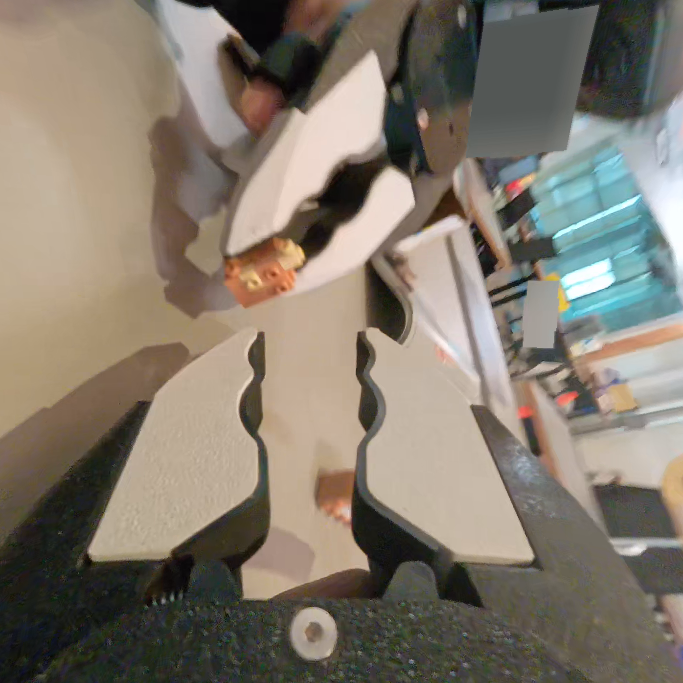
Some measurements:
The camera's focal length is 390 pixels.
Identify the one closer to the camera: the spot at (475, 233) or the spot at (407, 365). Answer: The spot at (407, 365).
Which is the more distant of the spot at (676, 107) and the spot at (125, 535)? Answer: The spot at (676, 107).
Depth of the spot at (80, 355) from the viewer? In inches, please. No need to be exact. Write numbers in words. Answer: Five inches.
